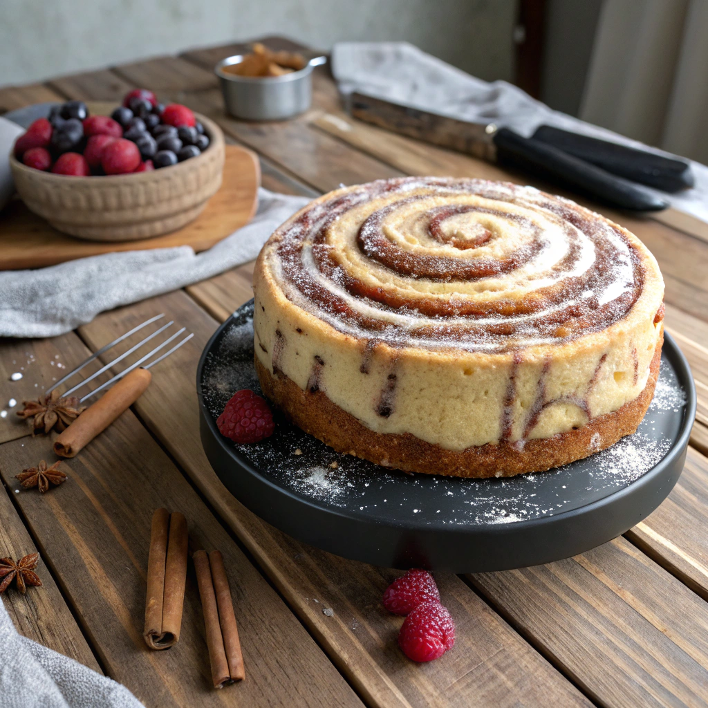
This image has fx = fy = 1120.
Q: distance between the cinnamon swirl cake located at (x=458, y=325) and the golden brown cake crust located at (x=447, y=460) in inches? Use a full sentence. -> The segment joining the cinnamon swirl cake located at (x=458, y=325) and the golden brown cake crust located at (x=447, y=460) has a length of 2.7 inches.
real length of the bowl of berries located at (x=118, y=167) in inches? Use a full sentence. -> From one end to the other, the bowl of berries located at (x=118, y=167) is roughly 5.9 inches.
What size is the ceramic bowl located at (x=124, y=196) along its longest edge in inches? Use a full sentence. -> The object referred to as the ceramic bowl located at (x=124, y=196) is roughly 5.4 inches long.
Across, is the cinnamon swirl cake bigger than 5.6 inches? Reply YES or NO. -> YES
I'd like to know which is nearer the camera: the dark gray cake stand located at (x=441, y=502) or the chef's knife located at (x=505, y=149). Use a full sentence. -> Comparing the dark gray cake stand located at (x=441, y=502) with the chef's knife located at (x=505, y=149), the nearer to the camera is the dark gray cake stand.
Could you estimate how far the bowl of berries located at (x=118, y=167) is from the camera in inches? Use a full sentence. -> The z-distance from the camera to the bowl of berries located at (x=118, y=167) is 30.3 inches.
